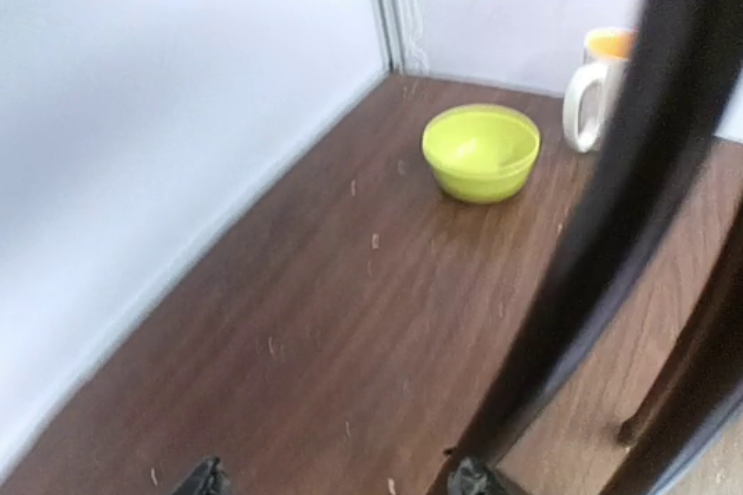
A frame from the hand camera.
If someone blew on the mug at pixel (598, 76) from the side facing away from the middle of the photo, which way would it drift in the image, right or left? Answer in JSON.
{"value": "left"}
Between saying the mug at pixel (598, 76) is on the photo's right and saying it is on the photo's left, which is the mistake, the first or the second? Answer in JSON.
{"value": "the second"}
